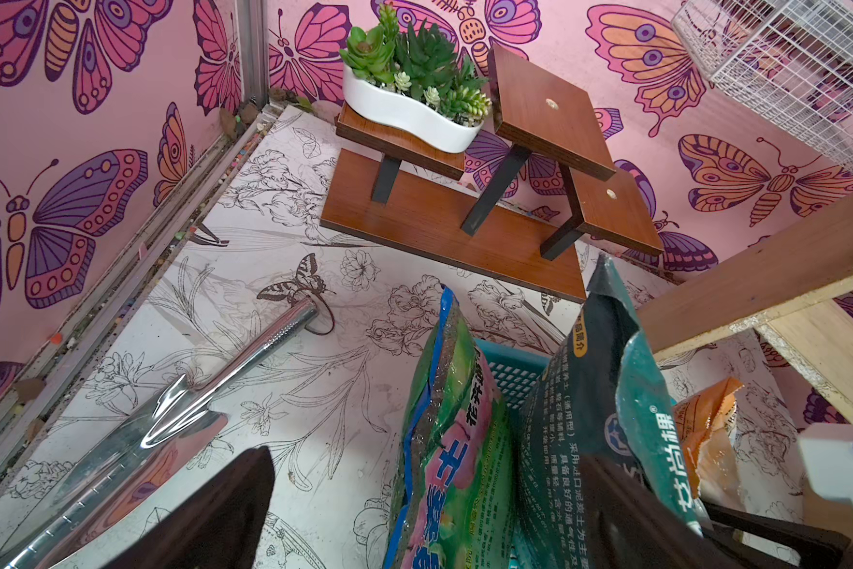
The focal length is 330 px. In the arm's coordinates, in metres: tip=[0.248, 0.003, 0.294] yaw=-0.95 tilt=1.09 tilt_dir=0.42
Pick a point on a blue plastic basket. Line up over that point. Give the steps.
Blue plastic basket: pixel (516, 367)
Spot straight below the gripper: (325, 500)
Error right in the image: about 0.167 m
Error up in the image: about 0.109 m
Image right, in the arm's axes = (cos(yaw), sin(yaw)) = (cos(-0.95), sin(-0.95)) = (0.582, -0.813)
Image up, in the arm's axes = (-sin(yaw), cos(yaw)) = (0.813, 0.582)
Move = error right * image right + error up * image up = 0.167 * (0.582, -0.813) + 0.109 * (0.813, 0.582) = (0.186, -0.072) m
New position = tip + move = (0.248, 0.003) + (0.186, -0.072) = (0.434, -0.069) m
Length of the move = sqrt(0.186^2 + (-0.072)^2) = 0.199 m
Lined up before the move (within 0.02 m)? 0.199 >= 0.02, so no
